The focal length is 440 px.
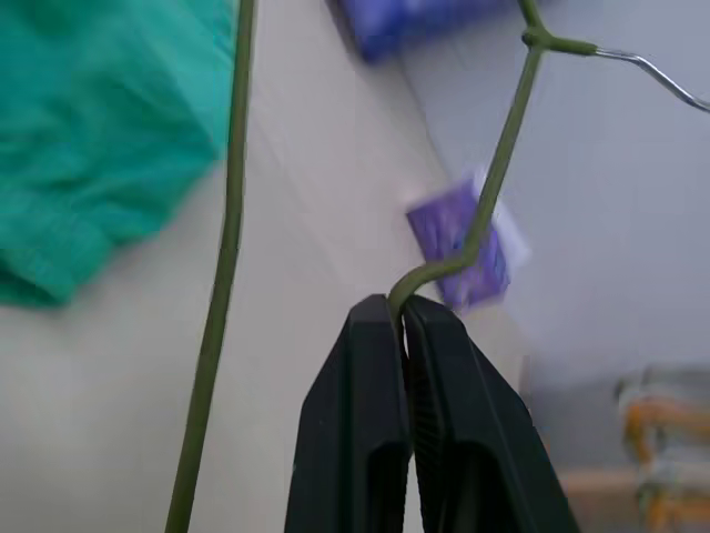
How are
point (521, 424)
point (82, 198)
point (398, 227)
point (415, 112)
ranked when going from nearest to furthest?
point (521, 424)
point (82, 198)
point (398, 227)
point (415, 112)

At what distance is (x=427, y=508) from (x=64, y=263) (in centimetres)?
12.7

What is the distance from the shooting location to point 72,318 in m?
0.15

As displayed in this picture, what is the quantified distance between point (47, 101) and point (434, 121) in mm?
518

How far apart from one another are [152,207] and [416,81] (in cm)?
50.1

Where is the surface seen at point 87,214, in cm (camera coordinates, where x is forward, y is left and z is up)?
(14.1, 8.6, 1.7)

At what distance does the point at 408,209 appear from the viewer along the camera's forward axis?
18.05 inches

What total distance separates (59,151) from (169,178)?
3.5 cm

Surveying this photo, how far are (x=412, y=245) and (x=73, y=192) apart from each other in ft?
1.12

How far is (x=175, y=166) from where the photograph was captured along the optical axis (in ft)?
0.54

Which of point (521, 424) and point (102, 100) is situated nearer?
point (521, 424)

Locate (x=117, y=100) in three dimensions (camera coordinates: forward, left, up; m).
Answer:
(0.148, 0.079, 0.057)

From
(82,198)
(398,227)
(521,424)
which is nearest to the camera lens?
(521,424)

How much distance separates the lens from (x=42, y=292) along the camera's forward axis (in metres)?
0.14

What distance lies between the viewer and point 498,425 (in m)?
0.06

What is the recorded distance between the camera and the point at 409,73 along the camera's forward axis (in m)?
0.58

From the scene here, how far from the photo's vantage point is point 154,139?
0.16 metres

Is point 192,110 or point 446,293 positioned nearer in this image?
point 192,110

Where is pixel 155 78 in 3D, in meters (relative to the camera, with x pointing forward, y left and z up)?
(0.158, 0.070, 0.069)

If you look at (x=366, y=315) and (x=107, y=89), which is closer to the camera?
(x=366, y=315)

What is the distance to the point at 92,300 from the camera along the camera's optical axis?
154mm

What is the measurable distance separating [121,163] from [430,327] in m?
0.13

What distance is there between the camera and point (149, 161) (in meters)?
0.16
